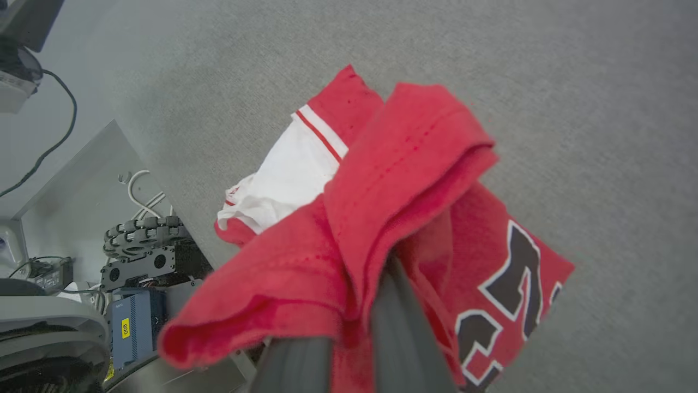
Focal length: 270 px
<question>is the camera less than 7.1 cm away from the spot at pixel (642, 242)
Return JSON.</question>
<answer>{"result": false}</answer>
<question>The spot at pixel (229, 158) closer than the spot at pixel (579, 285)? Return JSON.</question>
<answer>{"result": false}</answer>
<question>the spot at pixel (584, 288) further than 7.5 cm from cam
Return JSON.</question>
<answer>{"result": true}</answer>
